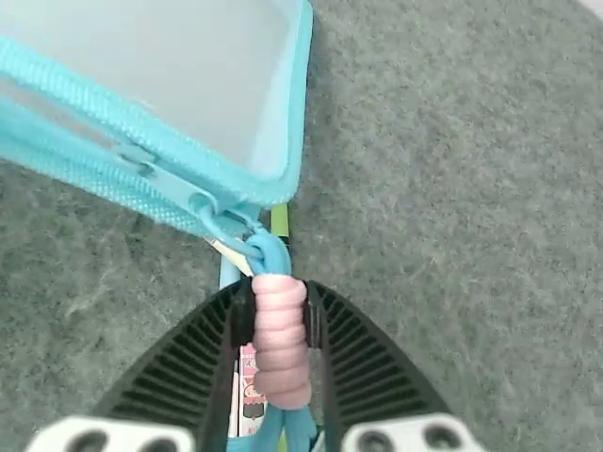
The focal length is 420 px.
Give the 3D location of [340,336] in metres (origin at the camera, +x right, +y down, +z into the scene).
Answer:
(0.008, 0.028, 0.108)

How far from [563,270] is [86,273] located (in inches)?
10.95

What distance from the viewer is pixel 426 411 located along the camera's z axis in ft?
0.270

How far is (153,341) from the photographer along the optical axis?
0.700 feet

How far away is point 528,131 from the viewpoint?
0.287 metres

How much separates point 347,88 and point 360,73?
15 millimetres

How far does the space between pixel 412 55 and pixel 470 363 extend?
0.197 m

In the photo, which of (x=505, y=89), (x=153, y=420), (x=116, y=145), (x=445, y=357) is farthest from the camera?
(x=505, y=89)

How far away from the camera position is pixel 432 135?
0.893ft

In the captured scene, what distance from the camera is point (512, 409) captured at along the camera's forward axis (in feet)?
0.794

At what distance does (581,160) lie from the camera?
0.290 metres

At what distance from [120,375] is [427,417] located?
0.576ft

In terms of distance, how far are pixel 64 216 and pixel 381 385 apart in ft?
0.639

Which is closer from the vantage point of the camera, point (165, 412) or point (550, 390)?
point (165, 412)

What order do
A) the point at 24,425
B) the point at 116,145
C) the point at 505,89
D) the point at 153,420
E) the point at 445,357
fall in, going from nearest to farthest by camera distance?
1. the point at 153,420
2. the point at 116,145
3. the point at 24,425
4. the point at 445,357
5. the point at 505,89

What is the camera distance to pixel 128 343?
0.693ft

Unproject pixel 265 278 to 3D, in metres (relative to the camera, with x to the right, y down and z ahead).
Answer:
(-0.014, 0.016, 0.134)

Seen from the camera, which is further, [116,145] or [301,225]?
[301,225]

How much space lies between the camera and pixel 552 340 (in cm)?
25.7

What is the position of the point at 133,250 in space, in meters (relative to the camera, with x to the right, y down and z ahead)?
(-0.092, 0.013, 0.221)

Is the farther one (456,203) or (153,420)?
(456,203)

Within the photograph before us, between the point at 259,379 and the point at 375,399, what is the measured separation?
0.051m

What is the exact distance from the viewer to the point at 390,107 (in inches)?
10.65
